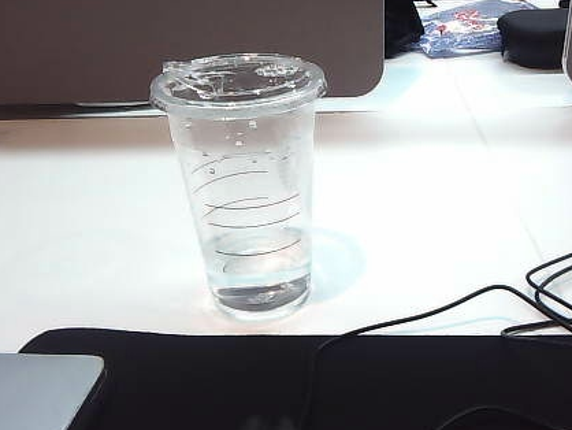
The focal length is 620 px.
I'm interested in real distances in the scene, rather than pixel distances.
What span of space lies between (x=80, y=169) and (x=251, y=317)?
1.038 feet

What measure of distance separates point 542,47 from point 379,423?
2.258 feet

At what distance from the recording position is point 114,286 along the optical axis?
0.435 m

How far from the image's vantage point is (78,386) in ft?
1.027

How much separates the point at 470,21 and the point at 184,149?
791 millimetres

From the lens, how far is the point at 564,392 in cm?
30.5

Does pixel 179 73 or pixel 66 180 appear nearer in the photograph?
pixel 179 73

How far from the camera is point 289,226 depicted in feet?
1.186

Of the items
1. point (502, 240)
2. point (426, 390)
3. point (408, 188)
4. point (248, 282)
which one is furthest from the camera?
point (408, 188)

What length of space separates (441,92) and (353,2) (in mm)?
190

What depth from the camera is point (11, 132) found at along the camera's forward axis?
0.735 meters

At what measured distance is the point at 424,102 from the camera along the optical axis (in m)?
0.744

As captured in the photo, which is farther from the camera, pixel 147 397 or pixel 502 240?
pixel 502 240

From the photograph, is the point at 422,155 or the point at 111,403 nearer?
the point at 111,403

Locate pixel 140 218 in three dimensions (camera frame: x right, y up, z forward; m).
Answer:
(-0.120, -0.003, 0.523)

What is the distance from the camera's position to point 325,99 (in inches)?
30.59

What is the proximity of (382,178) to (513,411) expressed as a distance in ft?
0.965

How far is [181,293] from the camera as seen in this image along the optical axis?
0.421 metres

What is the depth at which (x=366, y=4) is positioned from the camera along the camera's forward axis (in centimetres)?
64.9

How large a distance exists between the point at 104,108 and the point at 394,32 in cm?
44.6

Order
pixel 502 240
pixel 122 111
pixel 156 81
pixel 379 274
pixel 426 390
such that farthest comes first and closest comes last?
pixel 122 111 > pixel 502 240 > pixel 379 274 > pixel 156 81 > pixel 426 390

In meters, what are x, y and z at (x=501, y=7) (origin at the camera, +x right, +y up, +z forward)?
(0.372, 0.359, 1.050)

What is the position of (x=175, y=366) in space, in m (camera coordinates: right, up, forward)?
(-0.060, -0.082, 0.347)
